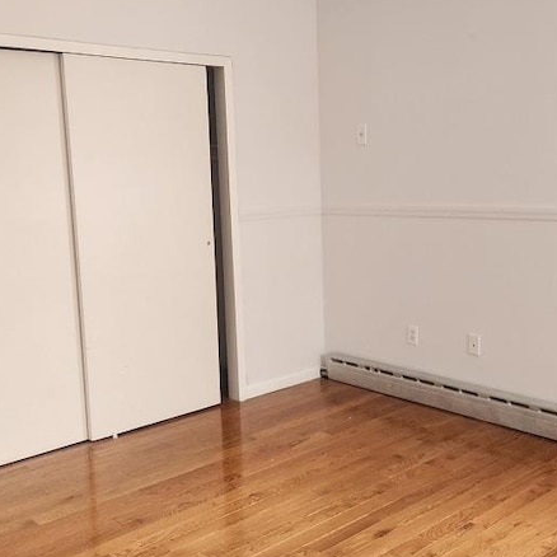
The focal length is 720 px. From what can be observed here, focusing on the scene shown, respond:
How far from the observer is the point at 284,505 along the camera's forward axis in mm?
2791

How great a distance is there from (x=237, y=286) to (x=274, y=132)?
90 centimetres

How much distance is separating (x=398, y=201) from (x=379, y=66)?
75 centimetres

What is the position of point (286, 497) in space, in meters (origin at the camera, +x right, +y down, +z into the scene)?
(0.03, 0.87, 2.85)

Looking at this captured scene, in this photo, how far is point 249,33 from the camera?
3916 millimetres

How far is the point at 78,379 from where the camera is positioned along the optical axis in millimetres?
3511

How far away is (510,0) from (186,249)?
1.99m

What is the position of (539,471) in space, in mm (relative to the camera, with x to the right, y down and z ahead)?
(1098, 809, 2999)

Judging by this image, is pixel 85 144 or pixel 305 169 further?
pixel 305 169

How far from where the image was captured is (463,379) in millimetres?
3756

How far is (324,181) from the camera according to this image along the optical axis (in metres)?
4.32

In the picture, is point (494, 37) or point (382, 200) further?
point (382, 200)

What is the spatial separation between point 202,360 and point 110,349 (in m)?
0.56

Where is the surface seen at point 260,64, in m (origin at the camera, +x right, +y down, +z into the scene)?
(-0.10, -1.18, 3.98)

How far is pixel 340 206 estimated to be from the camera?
4.26 metres

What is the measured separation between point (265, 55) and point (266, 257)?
1.13 meters

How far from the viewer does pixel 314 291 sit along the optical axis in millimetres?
4410

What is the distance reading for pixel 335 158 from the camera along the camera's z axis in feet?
13.9

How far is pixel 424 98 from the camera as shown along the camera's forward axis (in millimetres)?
3737

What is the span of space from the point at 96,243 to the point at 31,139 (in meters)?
0.56
